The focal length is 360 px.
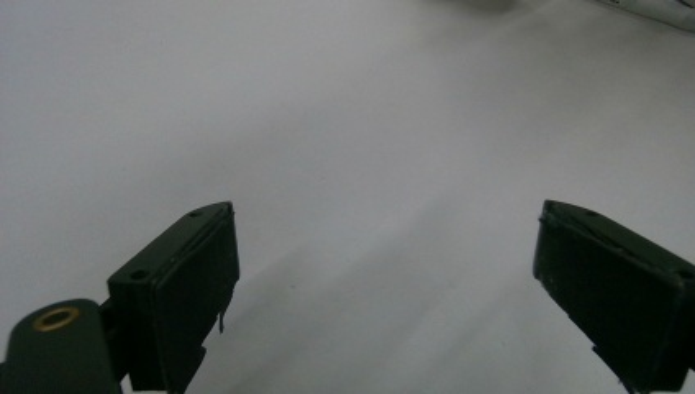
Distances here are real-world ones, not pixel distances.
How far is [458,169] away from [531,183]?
0.107ft

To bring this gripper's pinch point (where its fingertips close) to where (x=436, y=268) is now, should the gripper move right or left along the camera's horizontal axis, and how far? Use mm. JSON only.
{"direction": "right", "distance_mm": 23}

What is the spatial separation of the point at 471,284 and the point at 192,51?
0.171 meters

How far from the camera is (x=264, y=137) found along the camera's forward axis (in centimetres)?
15.6

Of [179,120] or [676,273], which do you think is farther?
[179,120]

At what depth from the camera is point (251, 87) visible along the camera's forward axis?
6.71 inches

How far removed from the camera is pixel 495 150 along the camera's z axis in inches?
6.37

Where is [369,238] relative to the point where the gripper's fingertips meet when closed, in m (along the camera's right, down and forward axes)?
(-0.001, 0.008, 0.021)

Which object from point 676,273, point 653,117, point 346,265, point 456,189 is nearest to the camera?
point 676,273

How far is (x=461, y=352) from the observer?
115 millimetres

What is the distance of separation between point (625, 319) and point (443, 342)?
59 millimetres

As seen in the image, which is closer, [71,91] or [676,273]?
[676,273]

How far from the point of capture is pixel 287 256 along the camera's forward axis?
0.128 metres

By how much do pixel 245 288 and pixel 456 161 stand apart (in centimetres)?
10.1

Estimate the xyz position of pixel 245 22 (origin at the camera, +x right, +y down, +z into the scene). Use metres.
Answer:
(-0.057, -0.097, 0.197)

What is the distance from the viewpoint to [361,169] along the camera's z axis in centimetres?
15.0

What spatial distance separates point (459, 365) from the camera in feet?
0.371

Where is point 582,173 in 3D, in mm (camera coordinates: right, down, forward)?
(105, -11, 159)

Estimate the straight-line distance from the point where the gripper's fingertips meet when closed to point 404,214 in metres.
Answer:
0.030

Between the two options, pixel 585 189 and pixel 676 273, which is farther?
pixel 585 189

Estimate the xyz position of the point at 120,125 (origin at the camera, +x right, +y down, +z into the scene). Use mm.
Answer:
(-98, -31, 153)

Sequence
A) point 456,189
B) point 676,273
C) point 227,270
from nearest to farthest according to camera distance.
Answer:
point 676,273 → point 227,270 → point 456,189

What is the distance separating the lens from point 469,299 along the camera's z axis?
12.5cm

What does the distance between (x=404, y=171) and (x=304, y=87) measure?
0.066m

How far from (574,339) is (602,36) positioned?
0.634 feet

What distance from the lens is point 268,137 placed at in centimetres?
15.6

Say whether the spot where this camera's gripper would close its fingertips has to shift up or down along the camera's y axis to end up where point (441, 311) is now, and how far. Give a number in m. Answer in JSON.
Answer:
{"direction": "down", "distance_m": 0.032}
